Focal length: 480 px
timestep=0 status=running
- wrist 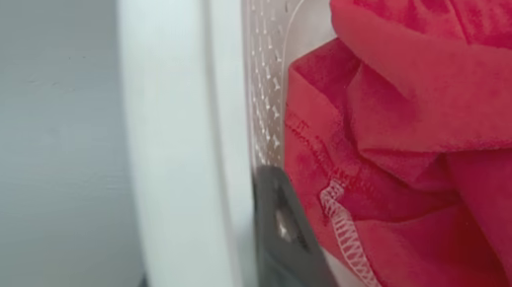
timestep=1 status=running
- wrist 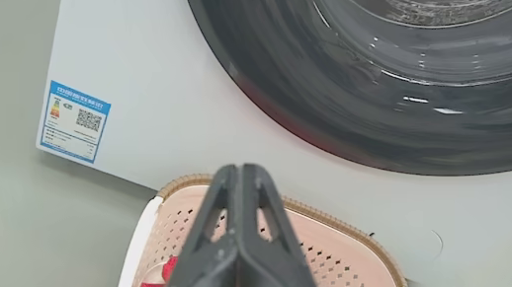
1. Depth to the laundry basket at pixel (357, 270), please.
55.5 cm.
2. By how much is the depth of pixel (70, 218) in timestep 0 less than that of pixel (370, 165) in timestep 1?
23.6 cm.
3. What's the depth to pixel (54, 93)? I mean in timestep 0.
29.2 cm.
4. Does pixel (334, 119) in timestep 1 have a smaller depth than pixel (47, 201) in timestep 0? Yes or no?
No.
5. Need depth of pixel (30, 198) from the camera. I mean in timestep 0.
29.2 cm.
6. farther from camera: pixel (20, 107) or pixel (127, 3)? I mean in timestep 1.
Pixel (20, 107).
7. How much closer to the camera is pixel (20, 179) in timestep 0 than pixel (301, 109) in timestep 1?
19.0 cm.
